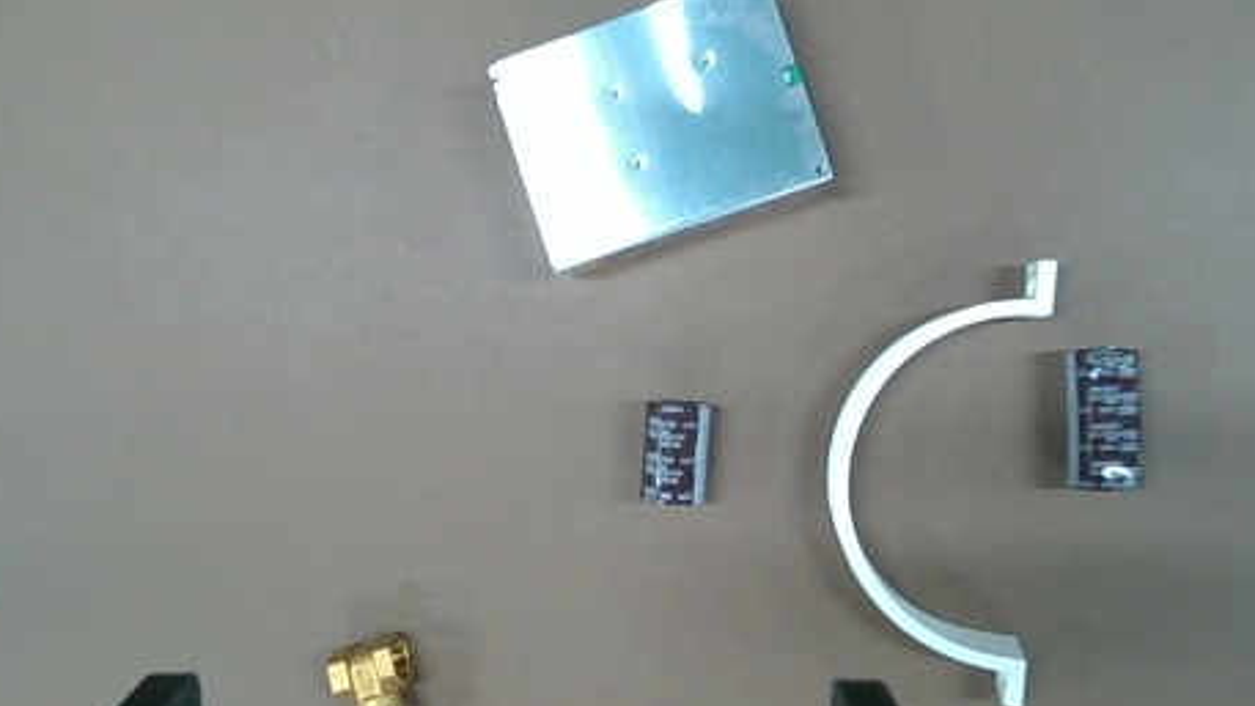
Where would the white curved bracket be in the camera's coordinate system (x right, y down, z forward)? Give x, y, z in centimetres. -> 18.3, 14.2, 47.4
